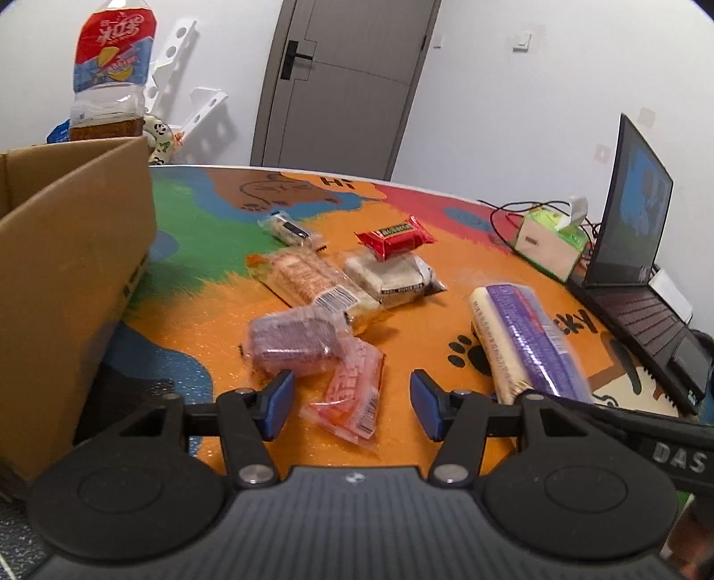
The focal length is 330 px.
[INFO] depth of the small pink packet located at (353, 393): 6 in
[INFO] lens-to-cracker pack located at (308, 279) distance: 9 in
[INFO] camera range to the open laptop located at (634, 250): 16 in
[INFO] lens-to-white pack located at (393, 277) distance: 10 in
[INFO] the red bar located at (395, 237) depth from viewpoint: 10 in
